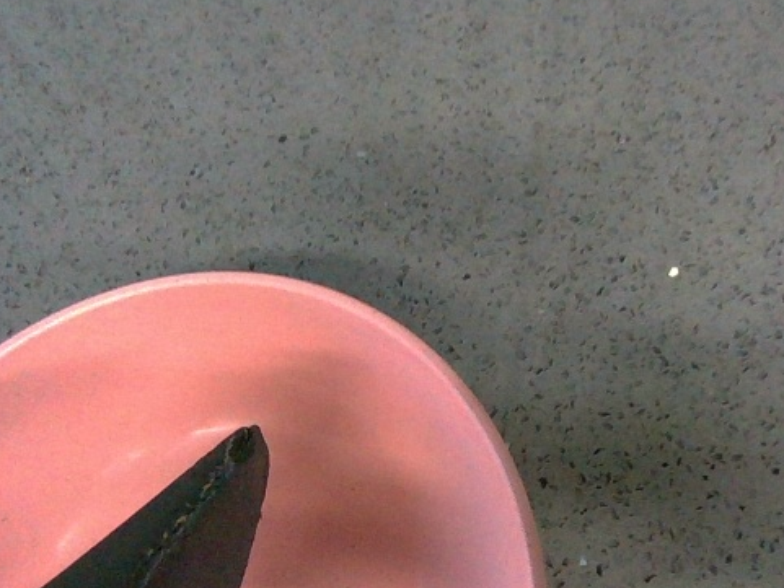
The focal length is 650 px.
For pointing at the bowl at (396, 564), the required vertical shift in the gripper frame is down.
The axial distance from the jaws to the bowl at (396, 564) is 3 centimetres.
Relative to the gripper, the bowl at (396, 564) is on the left.
